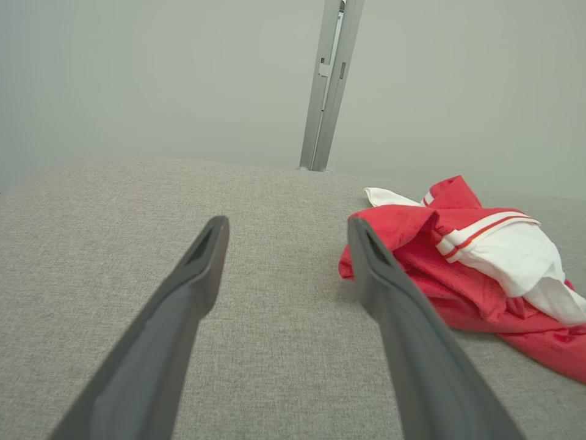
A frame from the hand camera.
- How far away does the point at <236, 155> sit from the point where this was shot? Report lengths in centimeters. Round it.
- Somewhere near 76 cm.
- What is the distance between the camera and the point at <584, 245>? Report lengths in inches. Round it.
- Looks like 15 in.
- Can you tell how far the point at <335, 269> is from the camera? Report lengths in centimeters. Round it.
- Looks like 28 cm.
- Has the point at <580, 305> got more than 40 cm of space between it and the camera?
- No.
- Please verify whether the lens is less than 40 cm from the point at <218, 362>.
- Yes.
